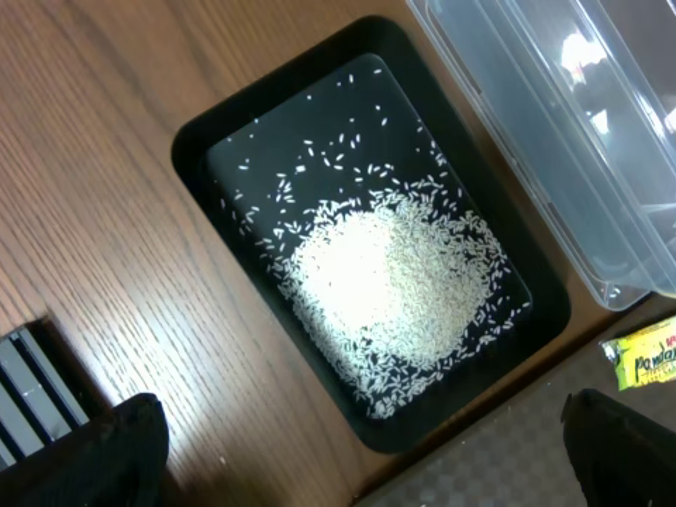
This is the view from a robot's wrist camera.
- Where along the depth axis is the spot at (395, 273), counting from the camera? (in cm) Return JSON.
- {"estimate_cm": 35.4}
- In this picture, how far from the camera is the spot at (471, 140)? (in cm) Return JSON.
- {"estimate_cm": 34.8}
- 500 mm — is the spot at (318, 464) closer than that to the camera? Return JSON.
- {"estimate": true}
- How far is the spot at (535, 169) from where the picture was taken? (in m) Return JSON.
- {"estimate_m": 0.354}
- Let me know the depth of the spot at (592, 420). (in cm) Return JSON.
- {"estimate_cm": 8.3}
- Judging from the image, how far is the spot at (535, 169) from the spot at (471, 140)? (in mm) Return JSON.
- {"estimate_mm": 58}
